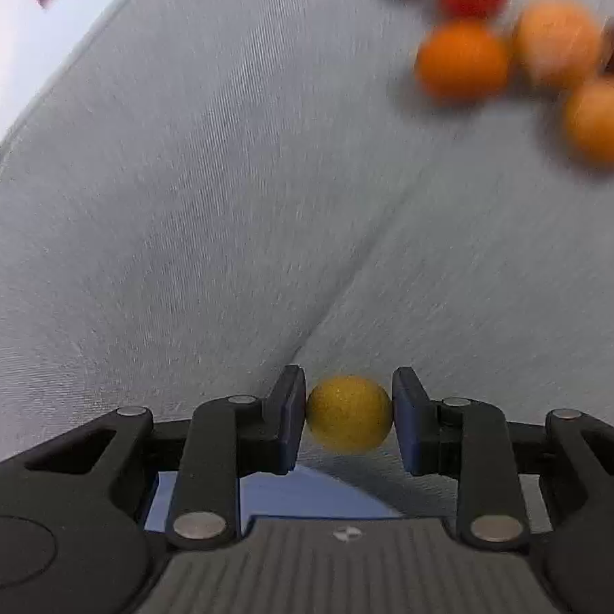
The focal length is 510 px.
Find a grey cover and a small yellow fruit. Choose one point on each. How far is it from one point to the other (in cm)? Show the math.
Grey cover: at (229, 210), depth: about 21.2 cm
Small yellow fruit: at (349, 412), depth: about 12.9 cm
Offset in the image plane: about 8.0 cm
Depth offset = 21.2 - 12.9 = 8.3 cm
Total distance = sqrt(offset in the image plane^2 + depth offset^2) = sqrt(8.0^2 + 8.3^2) = 11.5 cm
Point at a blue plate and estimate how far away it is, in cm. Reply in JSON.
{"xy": [297, 492], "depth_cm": 17.6}
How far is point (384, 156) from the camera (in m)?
0.20
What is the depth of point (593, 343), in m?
0.18
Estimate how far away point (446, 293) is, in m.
0.19
